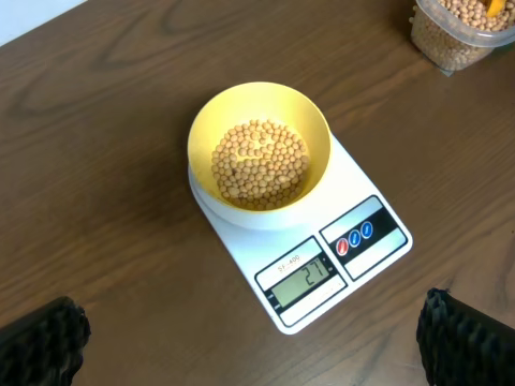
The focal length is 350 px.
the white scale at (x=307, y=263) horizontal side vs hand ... right
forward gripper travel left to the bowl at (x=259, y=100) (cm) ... 25.6
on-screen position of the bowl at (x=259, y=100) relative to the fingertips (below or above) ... above
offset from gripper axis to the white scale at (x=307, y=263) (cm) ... 4.9 right, 12.6 down
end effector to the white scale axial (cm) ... 18.8
